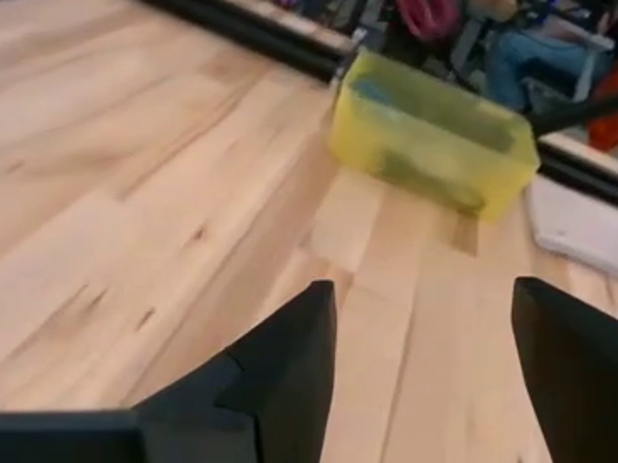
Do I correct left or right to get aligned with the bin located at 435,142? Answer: Right
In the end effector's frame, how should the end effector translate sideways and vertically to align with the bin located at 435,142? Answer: Right: 41 millimetres and down: 51 millimetres
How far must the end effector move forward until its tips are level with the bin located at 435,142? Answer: 366 millimetres
